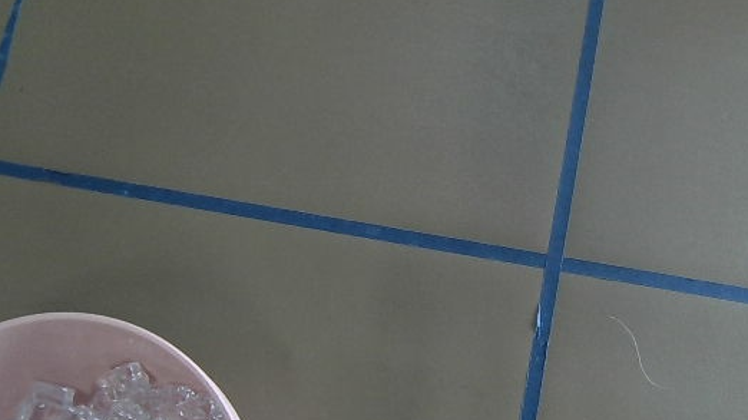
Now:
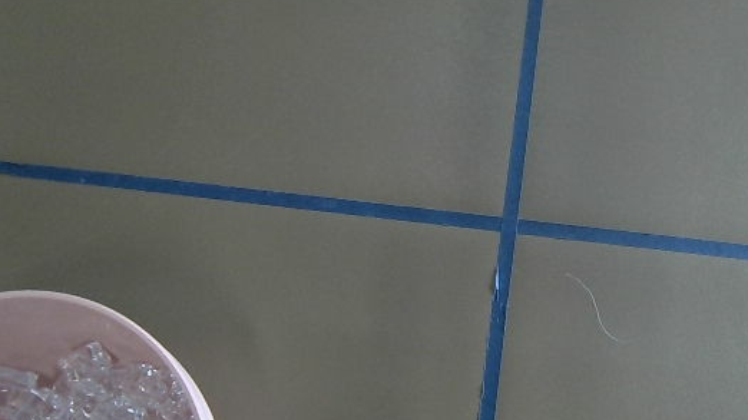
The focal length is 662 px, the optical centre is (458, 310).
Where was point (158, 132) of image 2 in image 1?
[204, 148]
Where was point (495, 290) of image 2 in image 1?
[536, 327]
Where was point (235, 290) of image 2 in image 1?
[275, 313]
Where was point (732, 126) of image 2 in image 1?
out of view
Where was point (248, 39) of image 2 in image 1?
[299, 59]
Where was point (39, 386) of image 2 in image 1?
[76, 403]
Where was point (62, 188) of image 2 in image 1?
[105, 200]
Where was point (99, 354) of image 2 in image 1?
[138, 375]
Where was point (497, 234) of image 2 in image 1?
[541, 271]
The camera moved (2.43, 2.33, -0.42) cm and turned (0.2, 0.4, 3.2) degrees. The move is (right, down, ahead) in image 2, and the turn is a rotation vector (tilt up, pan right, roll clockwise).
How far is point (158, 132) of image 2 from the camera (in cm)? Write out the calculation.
Match in image 1: (204, 148)
Lens distortion: small
With the camera's turn undone = (204, 148) rotated by (-0.2, -0.4, -3.2) degrees = (190, 165)
Disparity in y = 165 − 132 = 33 px
Pixels from centre = 165 − 310 = -145 px
Depth = (focal length × move down − pixels from centre × move ahead) / disparity = (662 × 2.33 − (-145) × (-0.42)) / 33 = (1542.46 − 60.9) / 33 = 1481.56 / 33 = 44.9 cm
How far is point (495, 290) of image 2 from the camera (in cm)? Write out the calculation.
Match in image 1: (536, 327)
Lens distortion: small
With the camera's turn undone = (536, 327) rotated by (-0.2, -0.4, -3.2) degrees = (532, 325)
Disparity in x = 532 − 495 = 37 px
Pixels from centre = 532 − 458 = 74 px
Depth = (focal length × move right − pixels from centre × move ahead) / disparity = (662 × 2.43 − 74 × (-0.42)) / 37 = (1608.66 − (-31.08)) / 37 = 1639.74 / 37 = 44.3 cm
